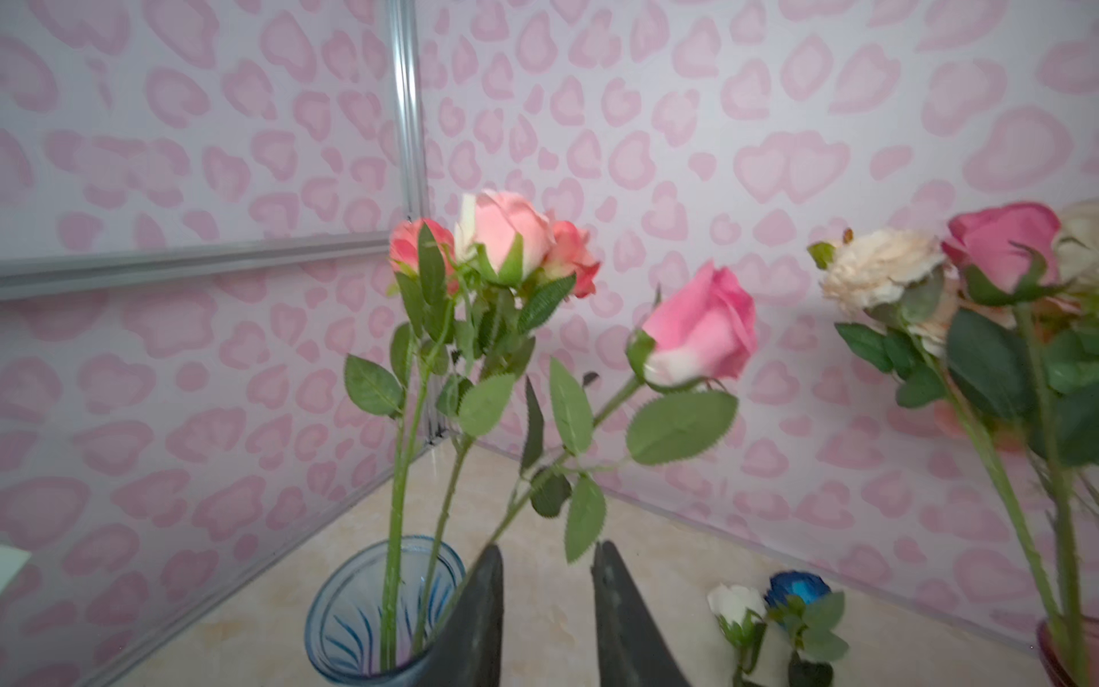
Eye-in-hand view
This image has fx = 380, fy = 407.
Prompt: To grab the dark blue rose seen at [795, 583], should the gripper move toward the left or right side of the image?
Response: right

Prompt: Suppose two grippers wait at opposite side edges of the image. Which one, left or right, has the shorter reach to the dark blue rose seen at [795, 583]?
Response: right

